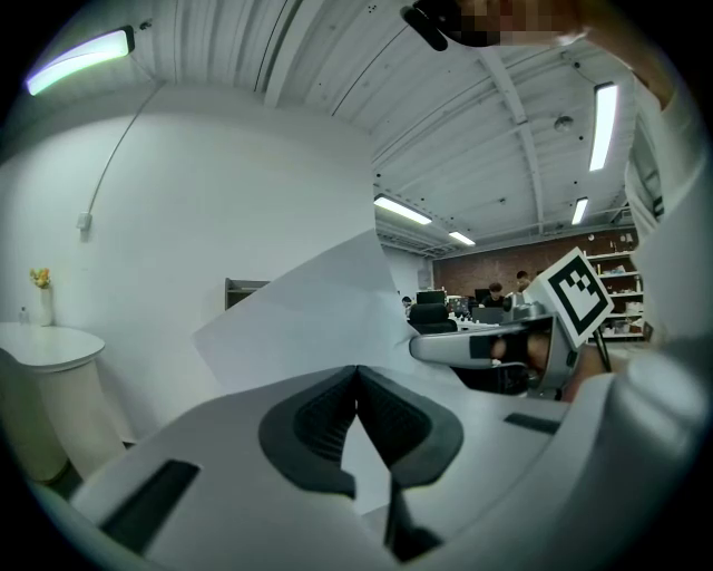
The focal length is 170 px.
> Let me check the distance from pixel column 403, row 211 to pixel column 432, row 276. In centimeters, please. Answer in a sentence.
It comes to 355 cm.
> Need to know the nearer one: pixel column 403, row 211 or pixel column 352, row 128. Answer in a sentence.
I'd say pixel column 352, row 128.
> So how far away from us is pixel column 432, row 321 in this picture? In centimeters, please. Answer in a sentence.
Its depth is about 143 cm.
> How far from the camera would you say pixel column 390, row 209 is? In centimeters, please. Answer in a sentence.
That's 219 cm.
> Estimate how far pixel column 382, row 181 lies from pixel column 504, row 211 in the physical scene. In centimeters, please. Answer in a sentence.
I'd say 271 cm.
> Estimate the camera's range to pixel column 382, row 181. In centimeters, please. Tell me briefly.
Depth: 221 cm.
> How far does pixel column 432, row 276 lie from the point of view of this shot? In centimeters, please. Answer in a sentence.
I'd say 519 cm.
